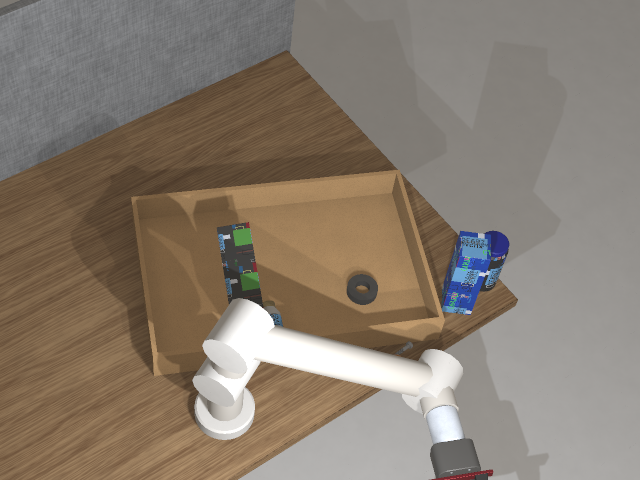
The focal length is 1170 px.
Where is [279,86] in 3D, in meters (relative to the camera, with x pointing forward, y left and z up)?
(2.854, 0.098, 0.373)

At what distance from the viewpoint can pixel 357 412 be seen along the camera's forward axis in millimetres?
3053

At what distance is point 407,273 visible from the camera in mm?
2566

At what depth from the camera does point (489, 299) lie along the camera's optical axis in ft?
8.366

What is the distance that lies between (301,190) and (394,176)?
213 millimetres

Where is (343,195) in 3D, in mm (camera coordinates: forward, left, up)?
(2662, -53, 101)

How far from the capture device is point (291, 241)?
101.87 inches

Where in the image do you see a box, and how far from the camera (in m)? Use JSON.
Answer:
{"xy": [239, 263], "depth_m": 2.394}

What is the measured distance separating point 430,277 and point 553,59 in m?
1.636

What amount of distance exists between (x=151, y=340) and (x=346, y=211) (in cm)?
57.2

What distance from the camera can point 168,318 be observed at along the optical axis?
2.445 m

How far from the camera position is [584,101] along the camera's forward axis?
3.771 metres

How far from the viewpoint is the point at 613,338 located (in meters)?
3.258

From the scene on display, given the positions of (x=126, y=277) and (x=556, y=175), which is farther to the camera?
(x=556, y=175)

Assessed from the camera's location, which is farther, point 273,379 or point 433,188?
point 433,188

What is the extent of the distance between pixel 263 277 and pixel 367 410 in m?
0.690

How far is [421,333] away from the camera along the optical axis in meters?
2.446

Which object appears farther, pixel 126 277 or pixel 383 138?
pixel 383 138
